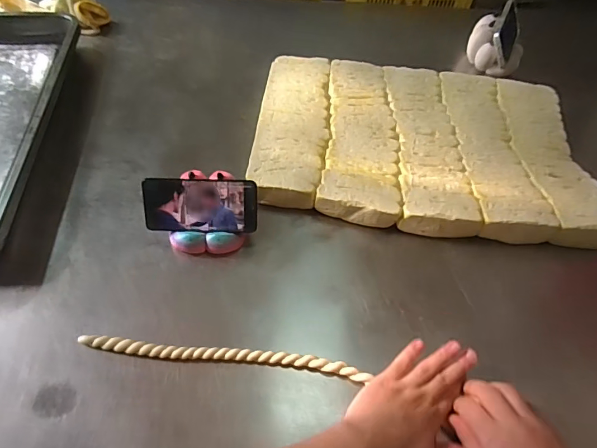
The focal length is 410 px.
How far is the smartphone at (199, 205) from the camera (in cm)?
58.4
